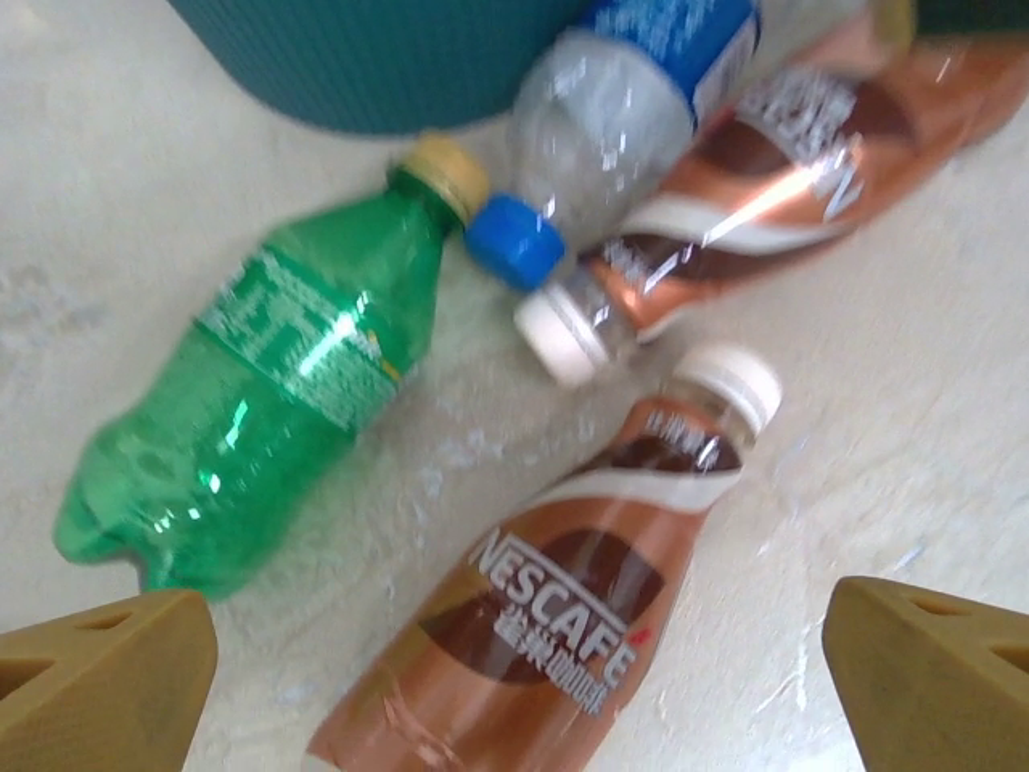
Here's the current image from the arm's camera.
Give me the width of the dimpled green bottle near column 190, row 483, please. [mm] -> 53 millimetres
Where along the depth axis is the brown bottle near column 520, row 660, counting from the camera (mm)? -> 142 millimetres
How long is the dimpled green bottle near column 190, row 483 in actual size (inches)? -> 6 inches
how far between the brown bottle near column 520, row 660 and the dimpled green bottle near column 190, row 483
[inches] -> 4 inches
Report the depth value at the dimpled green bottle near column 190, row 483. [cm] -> 16 centimetres
